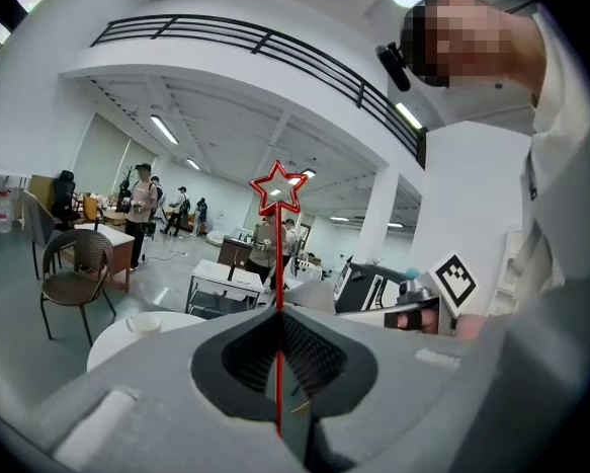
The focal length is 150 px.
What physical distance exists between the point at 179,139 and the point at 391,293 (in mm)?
5378

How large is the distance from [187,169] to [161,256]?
3.341 m

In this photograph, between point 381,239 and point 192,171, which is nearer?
point 381,239

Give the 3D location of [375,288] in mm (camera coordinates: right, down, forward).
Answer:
(649, 412, 1128)

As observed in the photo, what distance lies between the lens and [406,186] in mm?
2148

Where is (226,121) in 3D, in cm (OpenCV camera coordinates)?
(-120.6, -208.9, 216.3)

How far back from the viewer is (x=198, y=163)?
425.8 cm

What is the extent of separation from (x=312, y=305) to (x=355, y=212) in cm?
425.1

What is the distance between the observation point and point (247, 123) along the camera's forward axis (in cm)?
215.2

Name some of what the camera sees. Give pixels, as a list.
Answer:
- star stick (279, 253)

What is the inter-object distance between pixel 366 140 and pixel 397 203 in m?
2.635

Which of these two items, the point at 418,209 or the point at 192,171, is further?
the point at 192,171

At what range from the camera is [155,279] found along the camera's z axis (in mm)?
1849

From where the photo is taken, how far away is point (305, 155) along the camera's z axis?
2.874 metres

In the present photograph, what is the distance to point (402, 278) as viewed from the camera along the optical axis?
1.041 meters

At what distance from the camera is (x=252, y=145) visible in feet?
9.633

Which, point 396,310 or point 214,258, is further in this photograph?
point 214,258

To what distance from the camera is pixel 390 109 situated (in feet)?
6.338
